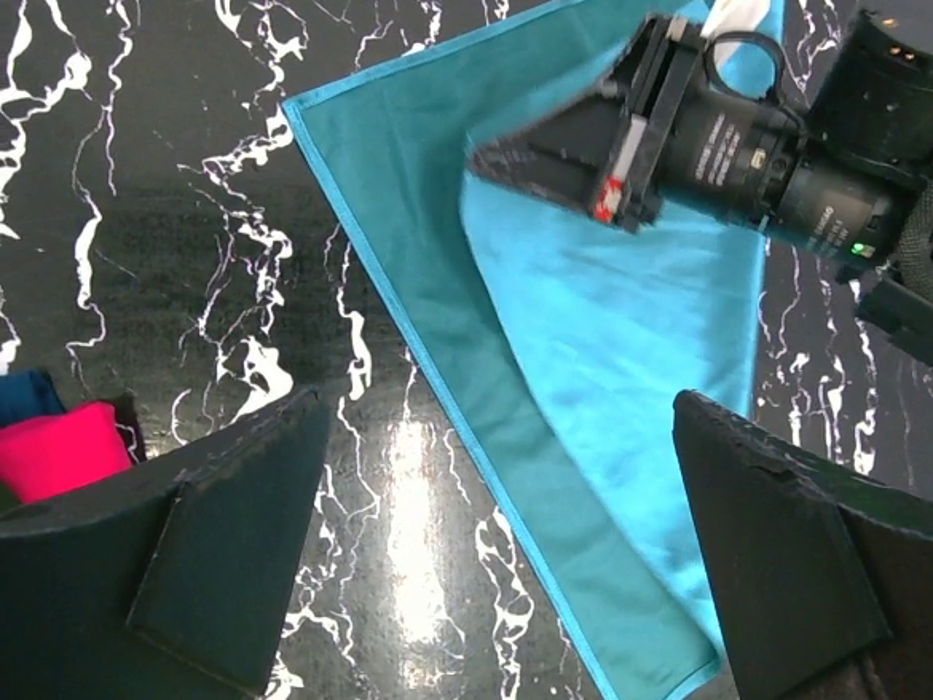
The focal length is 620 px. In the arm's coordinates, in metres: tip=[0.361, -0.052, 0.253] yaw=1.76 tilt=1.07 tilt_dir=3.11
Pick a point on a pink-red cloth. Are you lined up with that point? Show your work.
Pink-red cloth: pixel (51, 453)
Spot straight below the gripper: (356, 413)
Error right in the picture ≈ -0.141 m
Error up in the picture ≈ -0.022 m
Picture right, in the arm's axes = (cos(yaw), sin(yaw)) = (cos(1.76), sin(1.76)) = (-0.188, 0.982)
Picture up, in the arm's axes = (-sin(yaw), cos(yaw)) = (-0.982, -0.188)
Move = error right × picture right + error up × picture up = -0.141 × (-0.188, 0.982) + (-0.022) × (-0.982, -0.188) = (0.048, -0.134) m
New position = tip + move = (0.361, -0.052) + (0.048, -0.134) = (0.409, -0.186) m
Distance to move = √(0.048² + (-0.134)²) = 0.142 m
Lined up (within 0.02 m)? 0.142 ≥ 0.02, so no
